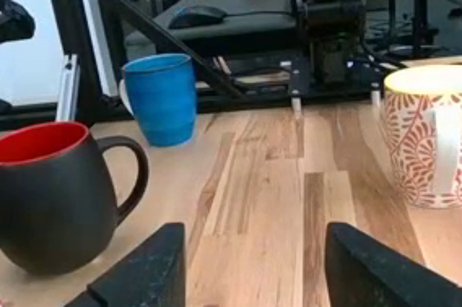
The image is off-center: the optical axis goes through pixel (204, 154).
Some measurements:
**Question:** Could you estimate the x, y, z coordinates of the blue mug relative to the camera? I'd like them in inches, and the axes are x right, y down, z forward.
**Answer:** [-2.8, -3.4, 25.5]

